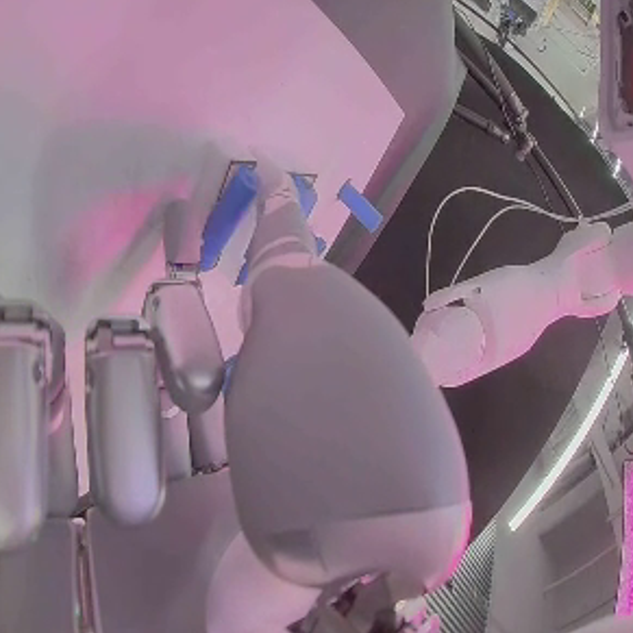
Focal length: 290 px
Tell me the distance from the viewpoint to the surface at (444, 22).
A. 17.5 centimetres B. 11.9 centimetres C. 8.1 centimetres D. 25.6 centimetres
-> D.
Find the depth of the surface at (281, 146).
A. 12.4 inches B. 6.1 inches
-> B.
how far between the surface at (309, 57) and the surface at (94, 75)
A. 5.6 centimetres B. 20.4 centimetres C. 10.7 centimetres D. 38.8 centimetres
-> C.
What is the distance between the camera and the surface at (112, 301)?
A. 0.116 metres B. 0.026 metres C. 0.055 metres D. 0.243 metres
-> A.
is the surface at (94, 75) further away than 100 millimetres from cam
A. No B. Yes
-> A.
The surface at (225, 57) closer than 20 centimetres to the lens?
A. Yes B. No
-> A.
